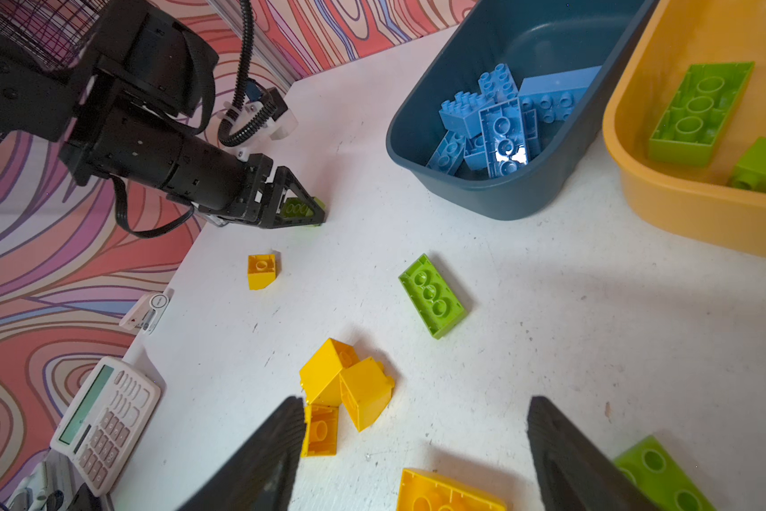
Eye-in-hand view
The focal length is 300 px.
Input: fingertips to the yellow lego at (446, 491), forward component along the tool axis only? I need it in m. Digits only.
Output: 0.032
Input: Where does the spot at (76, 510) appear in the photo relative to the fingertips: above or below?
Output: below
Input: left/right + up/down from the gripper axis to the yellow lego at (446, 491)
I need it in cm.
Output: 2.2 right, 11.1 down
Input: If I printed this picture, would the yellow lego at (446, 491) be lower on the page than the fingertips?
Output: yes
